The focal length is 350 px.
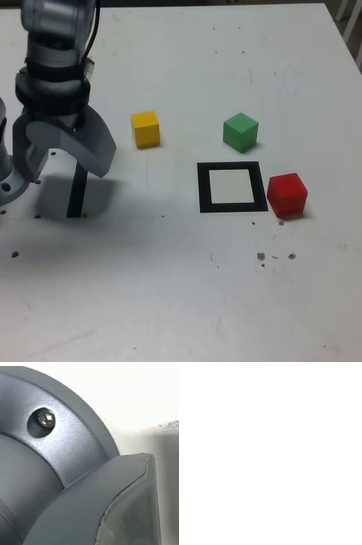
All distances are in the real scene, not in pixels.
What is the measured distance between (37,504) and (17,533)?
0.016 metres

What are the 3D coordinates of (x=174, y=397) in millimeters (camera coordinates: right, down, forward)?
(36, -24, 147)

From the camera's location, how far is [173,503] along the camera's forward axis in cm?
17.9

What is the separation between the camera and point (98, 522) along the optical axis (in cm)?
8.6

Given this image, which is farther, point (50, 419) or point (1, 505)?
point (50, 419)

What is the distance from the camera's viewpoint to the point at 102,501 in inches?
3.66

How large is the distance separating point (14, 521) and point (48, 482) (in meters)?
0.027

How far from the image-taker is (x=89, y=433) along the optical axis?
0.163m

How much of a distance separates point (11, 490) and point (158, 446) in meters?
0.068

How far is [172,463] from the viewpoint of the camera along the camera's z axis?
16.6cm

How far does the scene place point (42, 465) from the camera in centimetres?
16.3

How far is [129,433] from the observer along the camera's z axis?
166 mm

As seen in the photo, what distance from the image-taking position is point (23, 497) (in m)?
0.148

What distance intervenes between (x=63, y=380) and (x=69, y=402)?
0.45 inches

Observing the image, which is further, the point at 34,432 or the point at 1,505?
the point at 34,432

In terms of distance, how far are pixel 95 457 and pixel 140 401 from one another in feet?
0.110

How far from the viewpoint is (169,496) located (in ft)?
0.580

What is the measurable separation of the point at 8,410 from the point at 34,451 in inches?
0.81

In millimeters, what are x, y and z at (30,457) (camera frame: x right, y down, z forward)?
(-25, 1, 161)

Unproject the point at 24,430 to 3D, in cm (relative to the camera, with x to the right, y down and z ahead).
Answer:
(-2.7, -1.0, 16.2)
